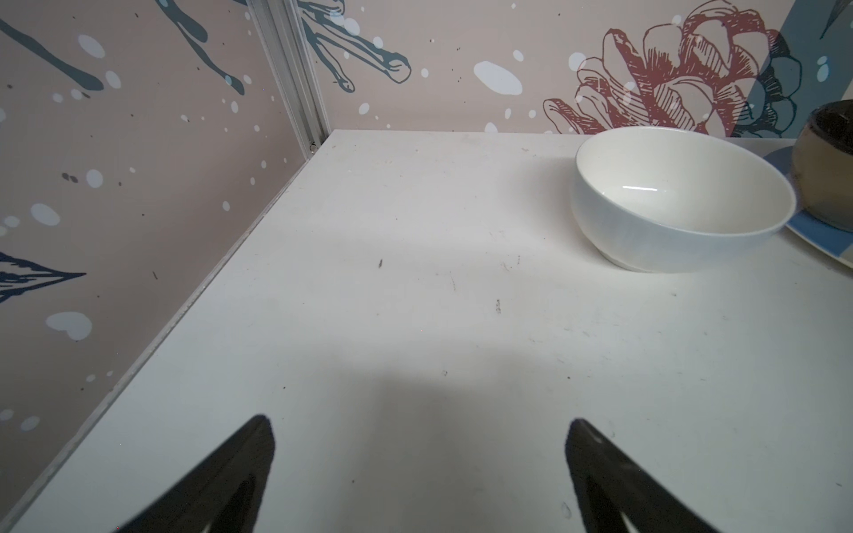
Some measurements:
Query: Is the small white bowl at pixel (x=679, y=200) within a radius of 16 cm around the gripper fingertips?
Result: no
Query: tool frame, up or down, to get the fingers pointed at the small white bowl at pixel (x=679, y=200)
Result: up
